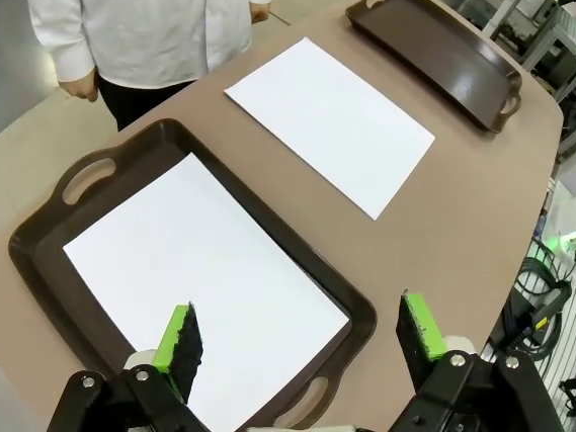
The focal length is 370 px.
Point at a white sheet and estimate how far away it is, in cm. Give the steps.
Position in the image: (318, 107)
Opposite edges: (267, 63), (405, 179)
Apparent size = sqrt((405 - 267)^2 + (179 - 63)^2) = 180 px
Physical size: about 29.5 cm
Distance from the camera = focal length * physical size / apparent size = 370 * 29.5 / 180 = 60.6 cm
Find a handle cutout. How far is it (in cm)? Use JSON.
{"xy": [100, 169], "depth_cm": 44.3}
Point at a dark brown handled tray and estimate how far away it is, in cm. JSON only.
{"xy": [404, 22], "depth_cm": 72.7}
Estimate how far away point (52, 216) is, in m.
0.40
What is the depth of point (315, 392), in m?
0.38
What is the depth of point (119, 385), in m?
0.09
